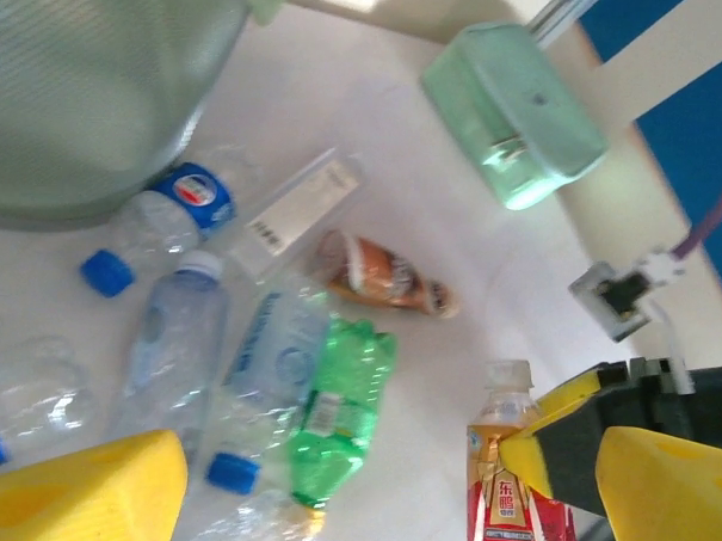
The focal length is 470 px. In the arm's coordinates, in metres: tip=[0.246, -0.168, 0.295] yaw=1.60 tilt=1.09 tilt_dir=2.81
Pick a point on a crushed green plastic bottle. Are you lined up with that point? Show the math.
Crushed green plastic bottle: pixel (340, 411)
Going straight down, the gripper lands at: (145, 520)
Offset right in the picture ≈ 0.106 m
Offset up in the picture ≈ 0.071 m
Picture right, in the arm's axes = (cos(yaw), sin(yaw)) = (cos(1.60), sin(1.60)) = (-0.029, 1.000)
Picture up, in the arm's axes = (-sin(yaw), cos(yaw)) = (-1.000, -0.029)
Move = offset right × picture right + offset up × picture up = 0.106 × (-0.029, 1.000) + 0.071 × (-1.000, -0.029) = (-0.074, 0.104) m
Goal = tip + move = (0.246, -0.168) + (-0.074, 0.104) = (0.172, -0.064) m
Length of the move = √((-0.074)² + 0.104²) = 0.128 m
Lined up (within 0.02 m)? 0.128 ≥ 0.02, so no
